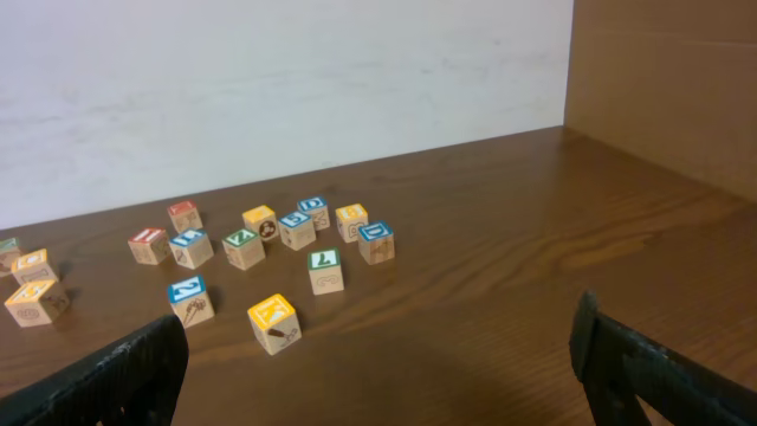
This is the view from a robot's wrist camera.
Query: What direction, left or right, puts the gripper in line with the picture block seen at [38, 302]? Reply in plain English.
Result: The lateral correction needed for the picture block seen at [38, 302] is to the left.
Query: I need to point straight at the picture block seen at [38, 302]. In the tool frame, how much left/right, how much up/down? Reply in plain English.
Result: The sideways and vertical offset from the gripper's axis to the picture block seen at [38, 302] is 311 mm left and 150 mm down.
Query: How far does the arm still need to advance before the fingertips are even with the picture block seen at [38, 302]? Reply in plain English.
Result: Counting only the direction the gripper points, the picture block seen at [38, 302] is ahead of the jaw tips by 209 mm.
